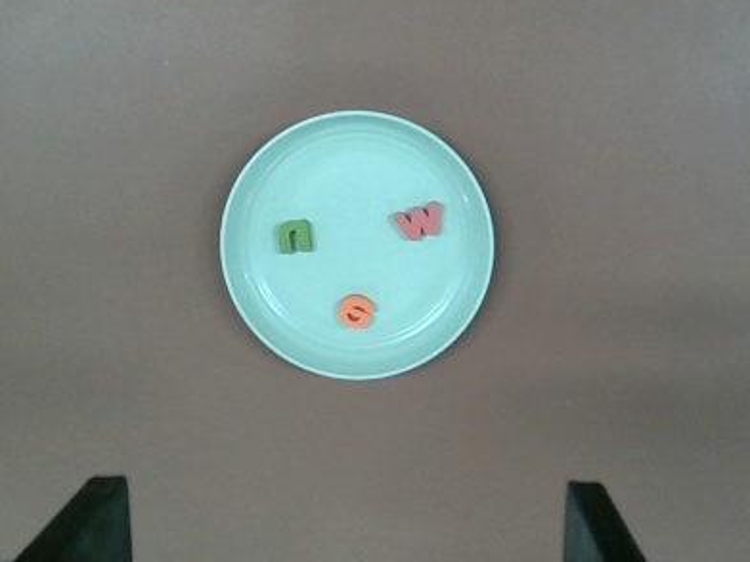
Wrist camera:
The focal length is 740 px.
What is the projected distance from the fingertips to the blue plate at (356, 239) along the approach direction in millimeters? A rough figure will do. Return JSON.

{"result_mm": 396}

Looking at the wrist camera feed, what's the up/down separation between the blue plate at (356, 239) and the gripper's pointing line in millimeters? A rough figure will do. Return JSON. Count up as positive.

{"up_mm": 6}

